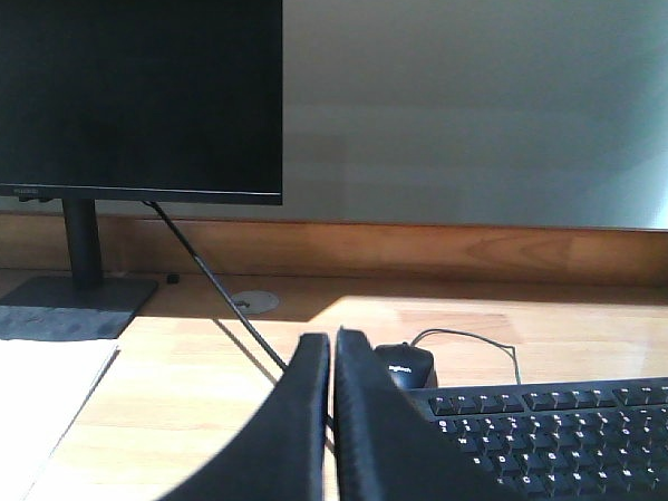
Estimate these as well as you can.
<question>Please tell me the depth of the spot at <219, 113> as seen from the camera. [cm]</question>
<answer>Its depth is about 56.2 centimeters.</answer>
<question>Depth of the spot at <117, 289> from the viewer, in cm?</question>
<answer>Looks like 72.9 centimeters.</answer>
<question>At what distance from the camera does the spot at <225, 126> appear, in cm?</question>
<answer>Close to 56.6 centimeters.</answer>
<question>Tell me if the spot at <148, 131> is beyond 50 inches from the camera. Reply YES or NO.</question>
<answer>NO</answer>
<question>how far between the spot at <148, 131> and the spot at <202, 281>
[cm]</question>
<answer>Approximately 27.1 centimeters.</answer>
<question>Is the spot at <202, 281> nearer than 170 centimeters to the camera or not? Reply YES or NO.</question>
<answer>YES</answer>
